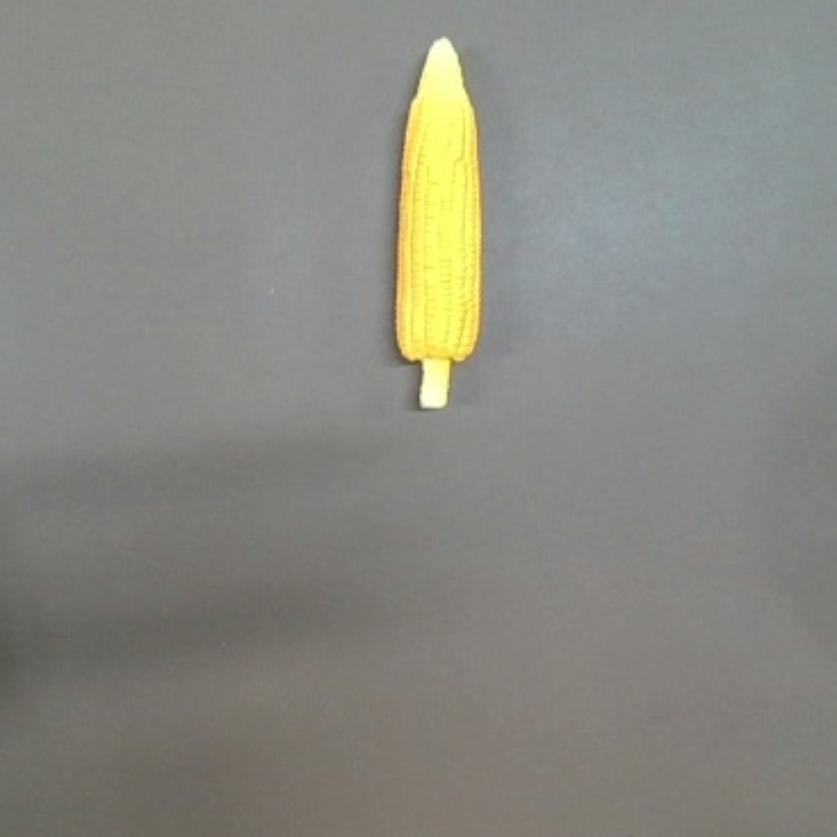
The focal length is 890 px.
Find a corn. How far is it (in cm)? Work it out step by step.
Location: (439, 208)
Edge pixels: (439, 39), (439, 407)
Size in pixels = 407 - 39 = 368 px
Physical size ≈ 20.9 cm
Depth = focal length * physical size / size in pixels = 890 * 20.9 / 368 = 50.5 cm
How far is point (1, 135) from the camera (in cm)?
53.8
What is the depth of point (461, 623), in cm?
60.1
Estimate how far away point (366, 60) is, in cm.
52.5
